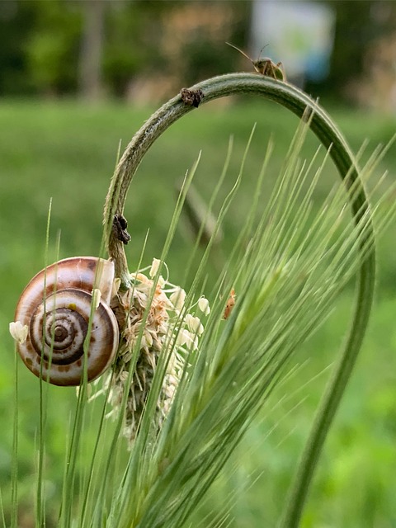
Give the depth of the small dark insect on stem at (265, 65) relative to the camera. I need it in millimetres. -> Estimated at 173 mm.
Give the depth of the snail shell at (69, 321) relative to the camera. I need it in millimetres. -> Estimated at 156 mm.
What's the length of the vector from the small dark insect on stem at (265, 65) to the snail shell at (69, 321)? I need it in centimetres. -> Around 4.7 cm.
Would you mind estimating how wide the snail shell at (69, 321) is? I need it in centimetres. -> Around 1.6 cm across.
